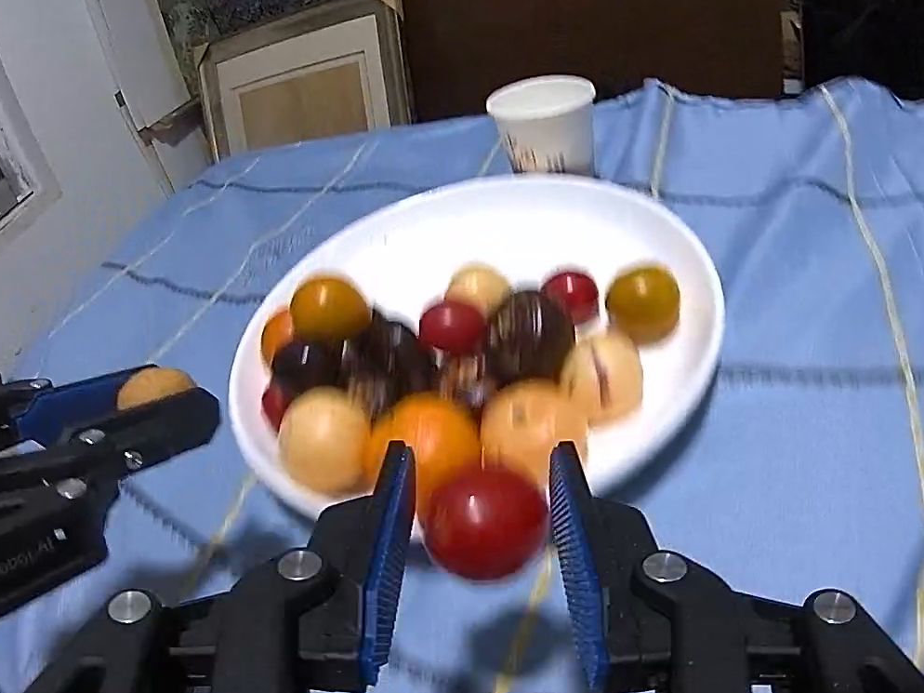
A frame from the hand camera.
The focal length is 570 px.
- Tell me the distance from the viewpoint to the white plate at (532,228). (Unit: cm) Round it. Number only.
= 36
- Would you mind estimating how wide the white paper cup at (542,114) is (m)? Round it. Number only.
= 0.06
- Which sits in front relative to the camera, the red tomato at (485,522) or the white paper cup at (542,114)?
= red tomato
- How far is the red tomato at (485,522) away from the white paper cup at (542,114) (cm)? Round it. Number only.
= 28
